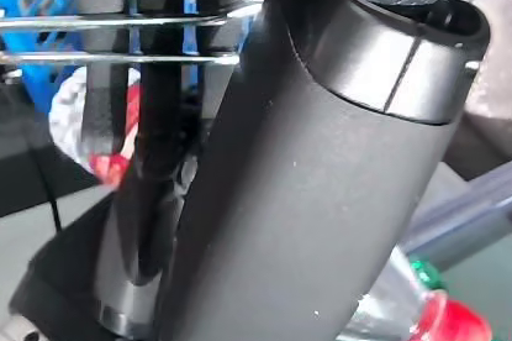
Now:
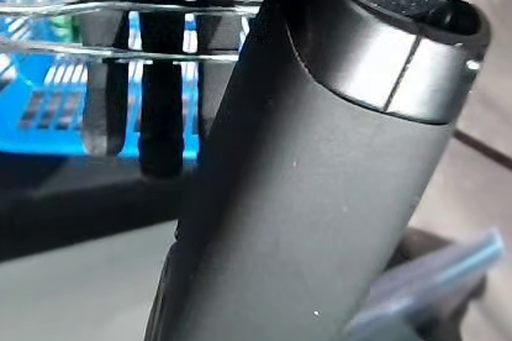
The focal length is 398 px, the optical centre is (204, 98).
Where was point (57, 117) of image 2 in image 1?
hidden
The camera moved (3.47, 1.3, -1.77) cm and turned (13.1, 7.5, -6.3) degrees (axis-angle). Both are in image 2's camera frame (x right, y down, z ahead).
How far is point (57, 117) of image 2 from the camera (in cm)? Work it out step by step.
Match in image 1: hidden, so can't triangulate
Depth ≈ 39.1 cm
